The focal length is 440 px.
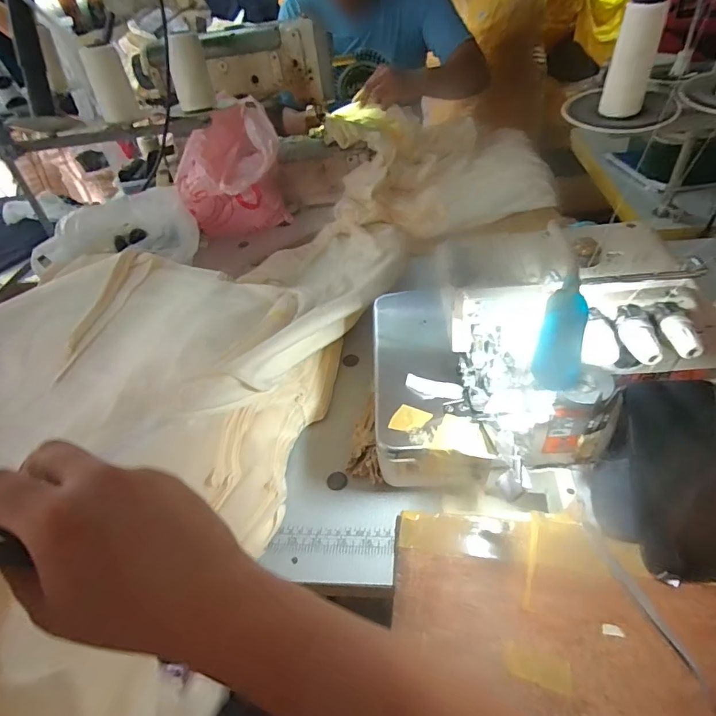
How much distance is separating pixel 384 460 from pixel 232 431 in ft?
0.54

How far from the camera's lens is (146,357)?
1.749 feet

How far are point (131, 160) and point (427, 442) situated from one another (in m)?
1.06

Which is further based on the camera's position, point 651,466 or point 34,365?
point 34,365

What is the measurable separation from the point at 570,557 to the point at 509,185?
29.07 inches

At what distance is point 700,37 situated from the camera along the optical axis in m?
0.66

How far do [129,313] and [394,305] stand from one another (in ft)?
1.24

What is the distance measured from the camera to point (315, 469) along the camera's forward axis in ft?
1.87

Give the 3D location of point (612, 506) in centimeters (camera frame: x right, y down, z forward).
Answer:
(23.8, 13.9, 41.3)

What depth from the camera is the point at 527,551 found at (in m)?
0.41

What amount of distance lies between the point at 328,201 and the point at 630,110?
0.60 metres

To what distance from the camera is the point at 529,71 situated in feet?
5.56

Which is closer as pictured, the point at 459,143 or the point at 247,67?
the point at 247,67

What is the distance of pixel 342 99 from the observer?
122.4 cm

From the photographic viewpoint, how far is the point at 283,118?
1236mm

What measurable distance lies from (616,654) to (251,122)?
0.91m

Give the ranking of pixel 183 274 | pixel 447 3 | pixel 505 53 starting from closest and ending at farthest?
pixel 183 274, pixel 447 3, pixel 505 53

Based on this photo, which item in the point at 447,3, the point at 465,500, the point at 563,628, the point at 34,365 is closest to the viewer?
the point at 563,628

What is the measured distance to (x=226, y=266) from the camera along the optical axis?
835 millimetres

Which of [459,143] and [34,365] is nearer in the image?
[34,365]

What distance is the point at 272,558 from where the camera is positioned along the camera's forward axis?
43.4 cm

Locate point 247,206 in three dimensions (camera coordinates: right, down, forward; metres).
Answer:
(-0.213, -0.292, 0.852)

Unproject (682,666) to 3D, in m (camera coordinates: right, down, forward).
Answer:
(0.249, 0.237, 0.338)
